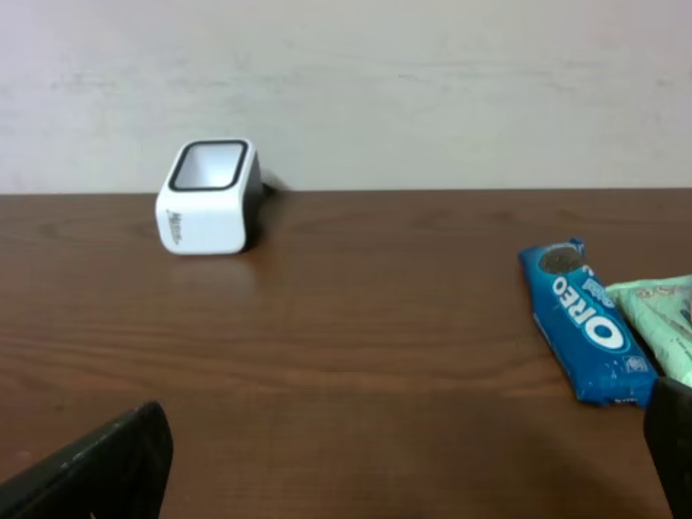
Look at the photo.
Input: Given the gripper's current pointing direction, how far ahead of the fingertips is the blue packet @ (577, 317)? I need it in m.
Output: 0.220 meters
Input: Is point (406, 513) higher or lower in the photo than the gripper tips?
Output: lower
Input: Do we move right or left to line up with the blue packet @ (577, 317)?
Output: right
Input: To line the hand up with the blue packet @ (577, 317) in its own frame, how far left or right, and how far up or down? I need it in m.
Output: 0.130 meters right and 0.107 meters down
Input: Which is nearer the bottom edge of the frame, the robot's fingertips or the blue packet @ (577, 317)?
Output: the robot's fingertips
